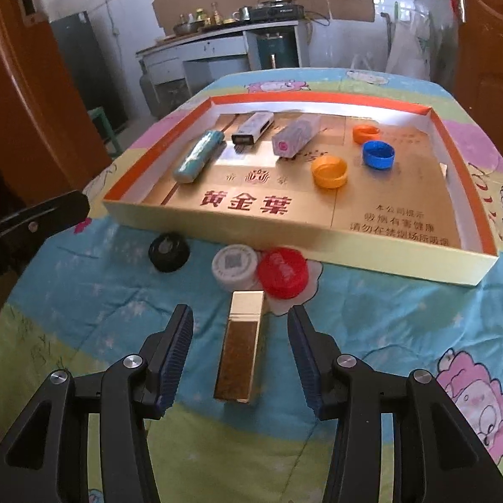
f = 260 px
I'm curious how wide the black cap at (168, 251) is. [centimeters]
3.0
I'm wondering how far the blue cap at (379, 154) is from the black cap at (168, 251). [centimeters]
20.1
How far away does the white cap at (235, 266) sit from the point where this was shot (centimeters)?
15.8
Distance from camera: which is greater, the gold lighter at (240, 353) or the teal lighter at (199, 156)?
teal lighter
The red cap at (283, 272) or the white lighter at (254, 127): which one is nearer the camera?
red cap
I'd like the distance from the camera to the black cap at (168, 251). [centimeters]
18.0
